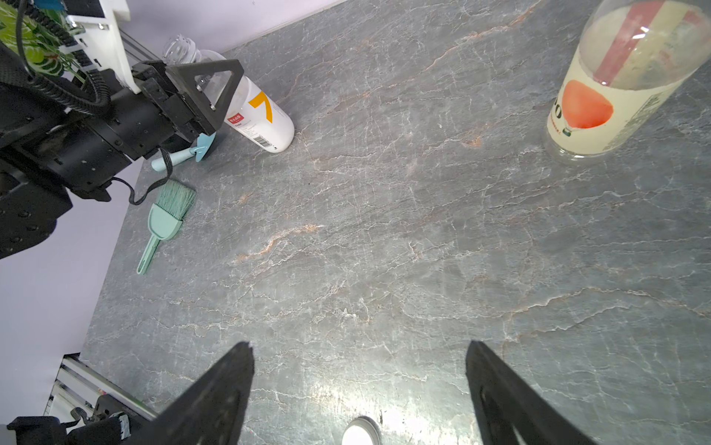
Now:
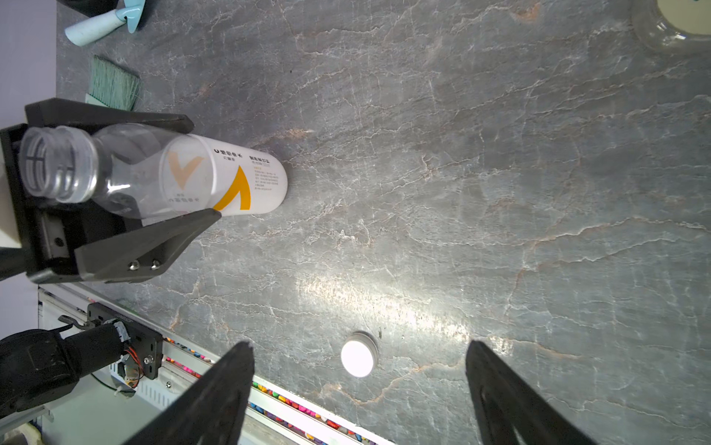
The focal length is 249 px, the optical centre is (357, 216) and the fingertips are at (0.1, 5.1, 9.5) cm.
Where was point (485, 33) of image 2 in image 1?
[446, 155]
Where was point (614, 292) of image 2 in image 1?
[592, 361]
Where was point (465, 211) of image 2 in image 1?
[448, 287]
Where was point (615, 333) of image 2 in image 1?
[606, 406]
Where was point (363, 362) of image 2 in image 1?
out of view
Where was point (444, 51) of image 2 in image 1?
[419, 167]
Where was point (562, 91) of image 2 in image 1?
[507, 191]
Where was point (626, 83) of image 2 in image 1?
[551, 184]
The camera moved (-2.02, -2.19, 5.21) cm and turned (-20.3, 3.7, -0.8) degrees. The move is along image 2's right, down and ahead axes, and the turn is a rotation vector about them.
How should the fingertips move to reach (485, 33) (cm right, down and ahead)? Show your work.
Match in image 1: (446, 155)
Lens distortion: small
Corrected for the turn = (446, 155) rotated by (20.3, -3.7, 0.8) degrees = (443, 52)
Shift in x = 443 - 485 = -42 px
Pixels from centre = 443 - 357 = 86 px
Depth = (focal length × move right - pixels from centre × move ahead) / shift = (249 × (-2.02) - 86 × 5.21) / (-42) = (-502.98 - 448.06) / (-42) = -951.04 / (-42) = 22.6 cm
Right of the camera ≈ 11.6 cm
Down from the camera ≈ -15.5 cm
Offset = (right, down, depth) - fingertips = (11.6, -15.5, 22.6) - (0.1, 5.1, 9.5) = (11.5, -20.6, 13.1) cm
Between the fingers? no
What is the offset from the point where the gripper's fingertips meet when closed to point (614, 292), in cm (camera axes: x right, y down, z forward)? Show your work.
Match in image 1: (592, 361)
Lens distortion: small
Corrected for the turn = (592, 361) rotated by (20.3, -3.7, 0.8) degrees = (537, 258)
Shift in x = 537 - 614 = -77 px
Pixels from centre = 537 - 357 = 180 px
Depth = (focal length × move right - pixels from centre × move ahead) / shift = (249 × (-2.02) - 180 × 5.21) / (-77) = (-502.98 - 937.8) / (-77) = -1440.78 / (-77) = 18.7 cm
Right of the camera ≈ 19.3 cm
Down from the camera ≈ 5.4 cm
Offset = (right, down, depth) - fingertips = (19.3, 5.4, 18.7) - (0.1, 5.1, 9.5) = (19.2, 0.3, 9.2) cm
Between the fingers? no
